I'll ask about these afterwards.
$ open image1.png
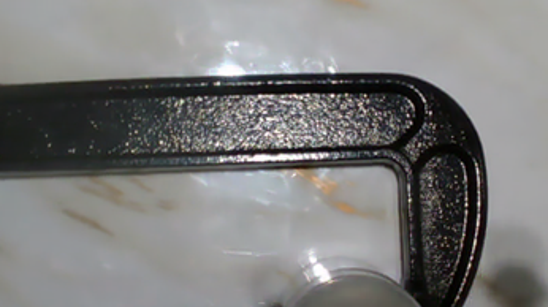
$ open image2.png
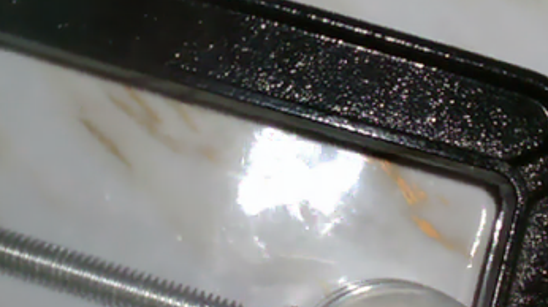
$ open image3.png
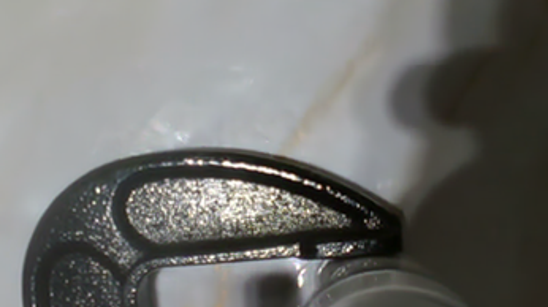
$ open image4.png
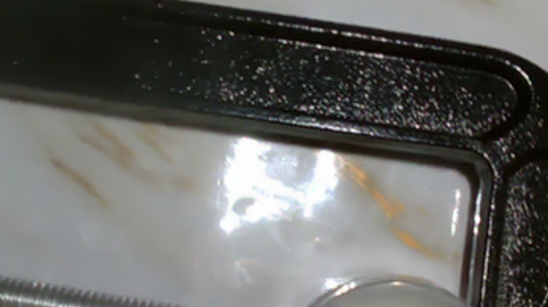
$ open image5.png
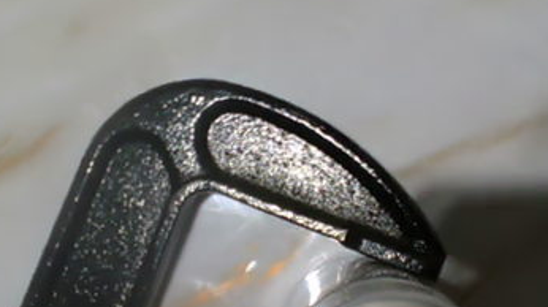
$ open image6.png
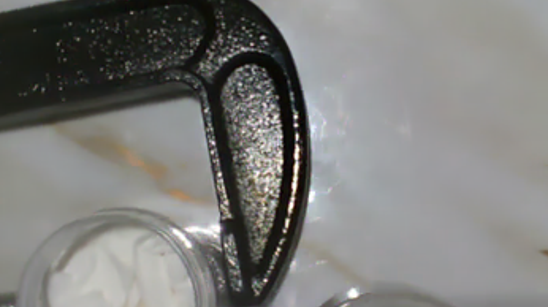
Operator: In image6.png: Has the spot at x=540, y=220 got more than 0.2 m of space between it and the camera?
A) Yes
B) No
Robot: A
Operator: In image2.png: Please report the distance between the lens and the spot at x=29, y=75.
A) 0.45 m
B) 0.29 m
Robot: B
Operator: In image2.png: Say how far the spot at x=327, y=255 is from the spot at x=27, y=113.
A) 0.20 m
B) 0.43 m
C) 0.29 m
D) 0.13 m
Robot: D
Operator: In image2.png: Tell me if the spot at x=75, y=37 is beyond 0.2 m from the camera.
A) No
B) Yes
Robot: B
